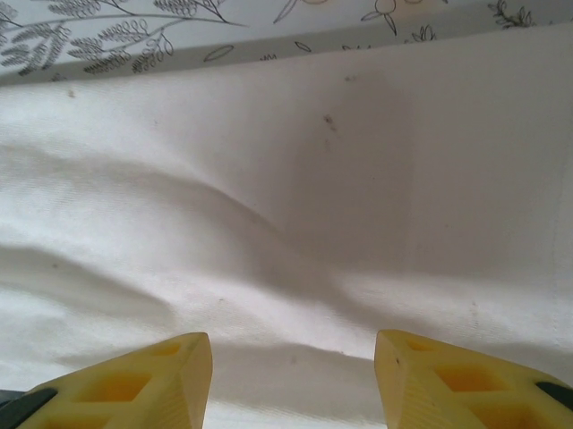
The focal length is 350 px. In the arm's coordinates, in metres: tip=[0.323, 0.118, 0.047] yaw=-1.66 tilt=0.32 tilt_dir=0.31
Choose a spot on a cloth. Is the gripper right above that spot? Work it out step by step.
Cloth: at (293, 207)
Where the gripper would land: (304, 298)
Gap right in the image ≈ -0.004 m
Gap up in the image ≈ 0.034 m
Image right, in the arm's axes = (cos(yaw), sin(yaw)) = (cos(-1.66), sin(-1.66)) = (-0.089, -0.996)
Image up, in the arm's axes = (-sin(yaw), cos(yaw)) = (0.996, -0.089)
Move = gap right × image right + gap up × image up = -0.004 × (-0.089, -0.996) + 0.034 × (0.996, -0.089) = (0.034, 0.001) m
Goal = tip + move = (0.323, 0.118) + (0.034, 0.001) = (0.357, 0.119) m
Length of the move = √(0.034² + 0.001²) = 0.034 m
Lined up (within 0.02 m)? 0.034 ≥ 0.02, so no
